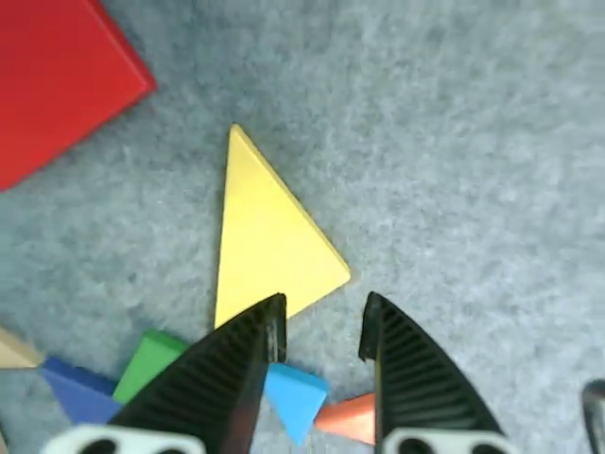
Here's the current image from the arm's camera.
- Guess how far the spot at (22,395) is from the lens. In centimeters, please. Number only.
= 19.6
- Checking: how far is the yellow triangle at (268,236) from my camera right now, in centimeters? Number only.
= 15.6
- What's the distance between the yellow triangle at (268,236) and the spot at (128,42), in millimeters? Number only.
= 79
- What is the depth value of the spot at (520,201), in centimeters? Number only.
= 15.9
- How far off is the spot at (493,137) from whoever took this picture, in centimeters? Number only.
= 15.0
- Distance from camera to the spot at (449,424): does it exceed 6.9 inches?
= no
